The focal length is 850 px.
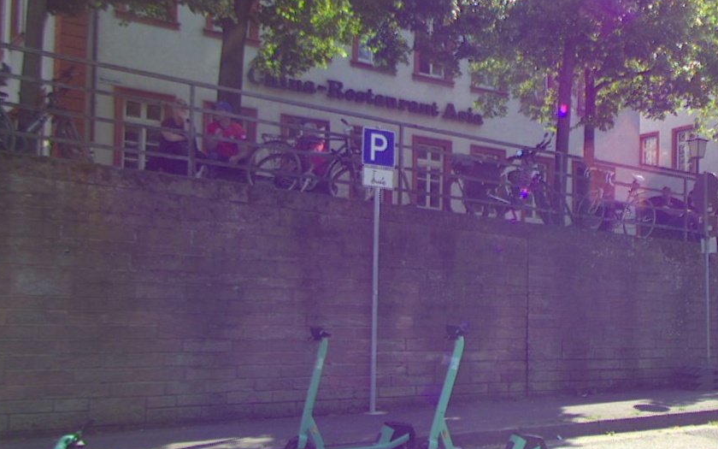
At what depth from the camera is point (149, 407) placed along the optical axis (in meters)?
8.64

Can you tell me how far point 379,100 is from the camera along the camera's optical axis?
24.3 m

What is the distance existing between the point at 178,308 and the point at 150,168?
137cm

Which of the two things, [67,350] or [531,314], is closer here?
[67,350]

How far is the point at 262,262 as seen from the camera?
366 inches

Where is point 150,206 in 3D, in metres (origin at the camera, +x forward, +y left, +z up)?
(8.84, 2.04, 0.16)

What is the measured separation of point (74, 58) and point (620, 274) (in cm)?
723

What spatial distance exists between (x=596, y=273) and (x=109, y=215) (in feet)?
20.5

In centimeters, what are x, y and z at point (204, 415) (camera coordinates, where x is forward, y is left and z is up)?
(886, 155, -188)

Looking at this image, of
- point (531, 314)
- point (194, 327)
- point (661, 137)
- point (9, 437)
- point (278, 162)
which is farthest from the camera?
point (661, 137)

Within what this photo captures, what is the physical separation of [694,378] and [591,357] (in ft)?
5.50

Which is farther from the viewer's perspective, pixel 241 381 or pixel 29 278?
pixel 241 381

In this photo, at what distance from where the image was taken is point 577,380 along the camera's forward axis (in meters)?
11.0

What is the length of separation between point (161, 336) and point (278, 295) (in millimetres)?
1273

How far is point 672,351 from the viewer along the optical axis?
1183 cm

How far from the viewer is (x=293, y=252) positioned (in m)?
9.43

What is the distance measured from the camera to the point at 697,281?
479 inches

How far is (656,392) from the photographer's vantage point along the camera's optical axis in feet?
35.4

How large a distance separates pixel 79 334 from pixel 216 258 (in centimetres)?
148

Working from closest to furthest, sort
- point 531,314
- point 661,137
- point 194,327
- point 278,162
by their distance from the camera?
1. point 194,327
2. point 278,162
3. point 531,314
4. point 661,137

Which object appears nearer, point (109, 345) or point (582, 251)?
point (109, 345)

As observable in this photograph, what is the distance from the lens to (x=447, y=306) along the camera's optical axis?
33.6 feet

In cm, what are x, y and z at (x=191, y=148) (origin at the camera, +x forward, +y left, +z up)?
(945, 175, 77)
